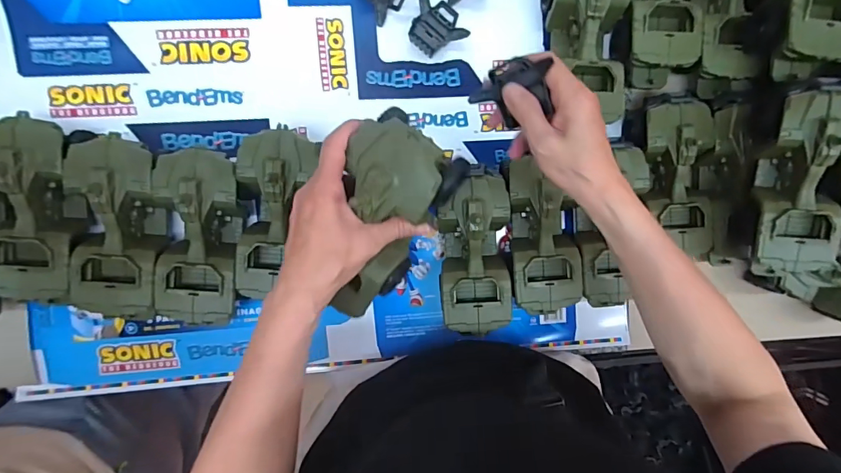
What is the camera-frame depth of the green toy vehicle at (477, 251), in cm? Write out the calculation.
Edge pixels: (473, 166), (477, 336)
True size parallel to the image plane: about 19.7 cm
Size in pixels = sqrt((477 - 473)^2 + (336 - 166)^2) = 170 px
Focal length: about 430 px
Distance = focal length * true size / size in pixels = 430 * 19.7 / 170 = 49.8 cm
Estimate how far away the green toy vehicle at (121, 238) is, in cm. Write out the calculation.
Edge pixels: (111, 133), (121, 317)
True size parallel to the image plane: about 19.5 cm
Size in pixels = sqrt((121 - 111)^2 + (317 - 133)^2) = 184 px
Distance = focal length * true size / size in pixels = 430 * 19.5 / 184 = 45.6 cm
